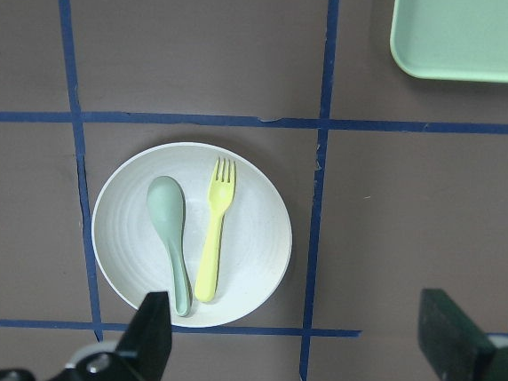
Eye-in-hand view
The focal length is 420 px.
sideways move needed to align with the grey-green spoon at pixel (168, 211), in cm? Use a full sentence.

Taken left-right from the claw, the grey-green spoon at pixel (168, 211) is located 11.2 cm to the left.

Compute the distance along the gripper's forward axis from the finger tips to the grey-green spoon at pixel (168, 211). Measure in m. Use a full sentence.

Looking down the gripper's axis, the fingertips are behind the grey-green spoon at pixel (168, 211) by 0.251 m.

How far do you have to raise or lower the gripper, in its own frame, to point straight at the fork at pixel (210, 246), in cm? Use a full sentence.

The TCP, moving up or down in the end effector's frame to center on the fork at pixel (210, 246), needs to go 6.4 cm down.

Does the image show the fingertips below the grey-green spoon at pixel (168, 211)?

Yes.

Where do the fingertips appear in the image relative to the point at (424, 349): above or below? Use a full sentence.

The fingertips appear above the point at (424, 349) in the image.

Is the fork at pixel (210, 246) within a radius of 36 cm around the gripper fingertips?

Yes

